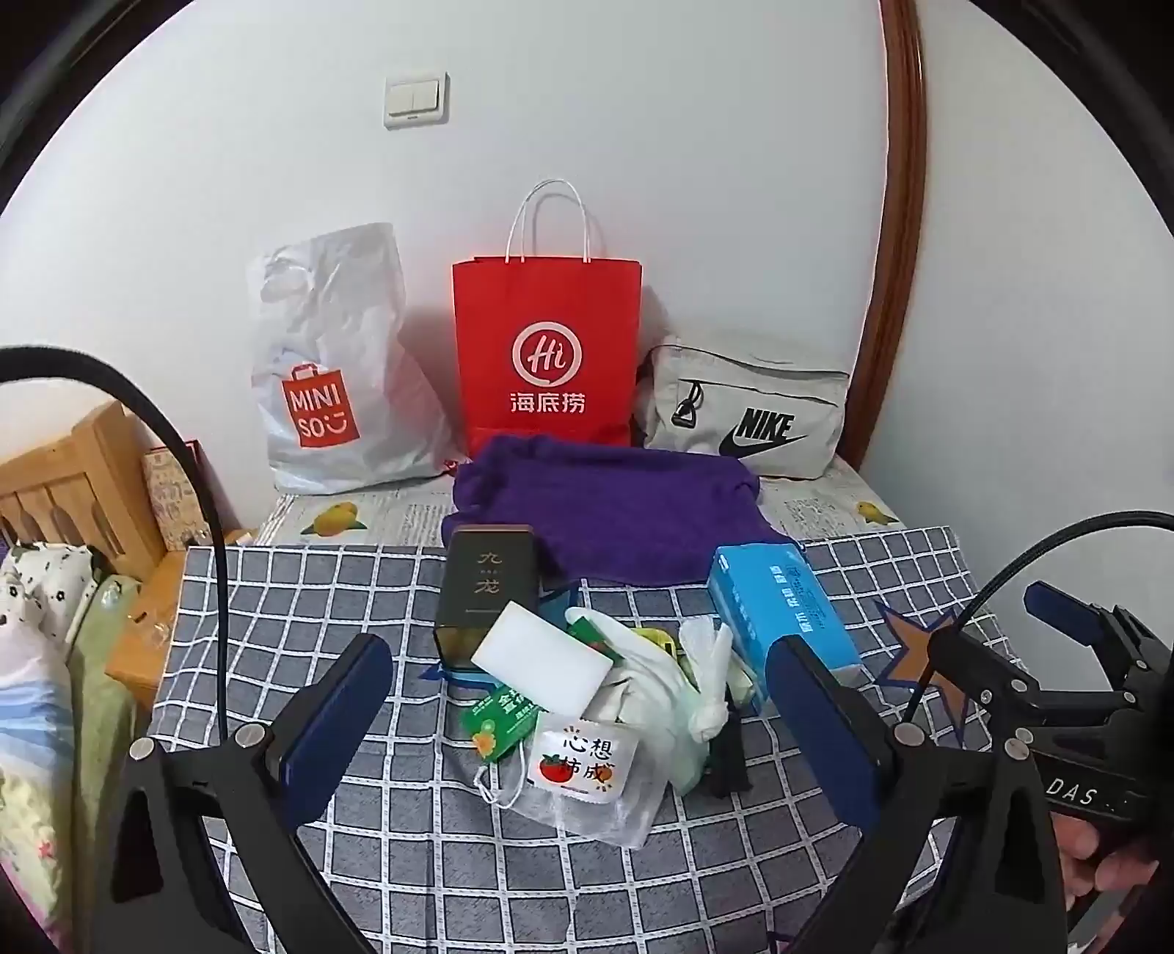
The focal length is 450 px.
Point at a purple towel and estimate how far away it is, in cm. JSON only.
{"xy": [625, 514], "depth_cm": 52.8}
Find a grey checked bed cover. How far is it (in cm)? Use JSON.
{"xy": [430, 869], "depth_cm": 20.9}
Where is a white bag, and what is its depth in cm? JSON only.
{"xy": [352, 412], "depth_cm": 45.4}
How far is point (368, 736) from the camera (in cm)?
28.4
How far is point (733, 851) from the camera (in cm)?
22.9
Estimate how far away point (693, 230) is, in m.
0.56
